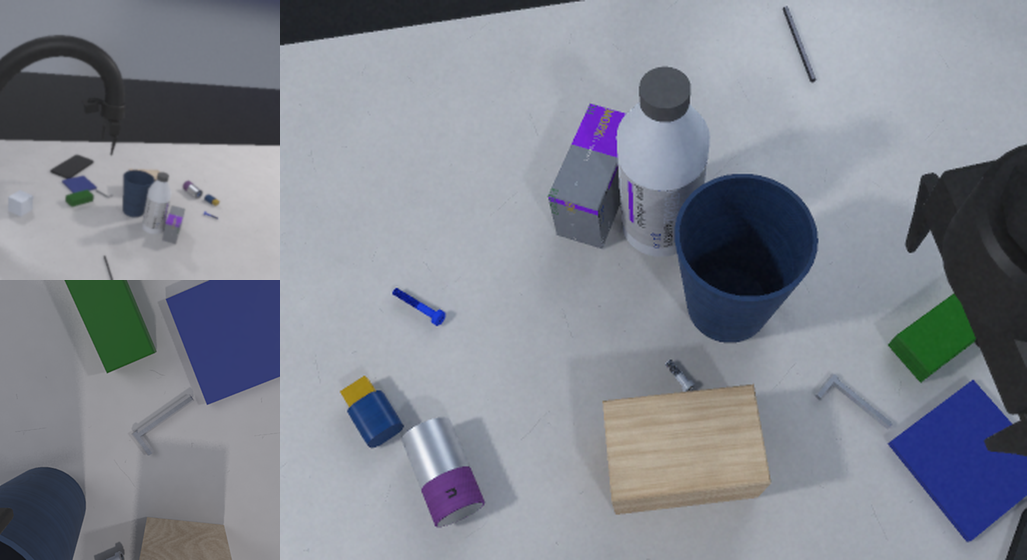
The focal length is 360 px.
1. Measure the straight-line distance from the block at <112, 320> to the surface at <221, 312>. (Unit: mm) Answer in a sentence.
The distance separating the block at <112, 320> and the surface at <221, 312> is roughly 72 millimeters.
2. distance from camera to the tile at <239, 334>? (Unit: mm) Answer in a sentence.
Along the camera's viewing axis, the tile at <239, 334> is 237 millimeters out.
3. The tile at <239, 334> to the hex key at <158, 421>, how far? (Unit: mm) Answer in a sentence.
A string stretched from the tile at <239, 334> to the hex key at <158, 421> would measure 82 millimeters.
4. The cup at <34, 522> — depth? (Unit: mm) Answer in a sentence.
The z-distance from the camera to the cup at <34, 522> is 198 millimeters.
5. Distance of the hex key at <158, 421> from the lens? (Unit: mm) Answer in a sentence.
The camera sees the hex key at <158, 421> at a depth of 259 millimeters.
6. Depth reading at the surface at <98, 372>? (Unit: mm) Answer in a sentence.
The estimated depth of the surface at <98, 372> from the camera is 261 millimeters.
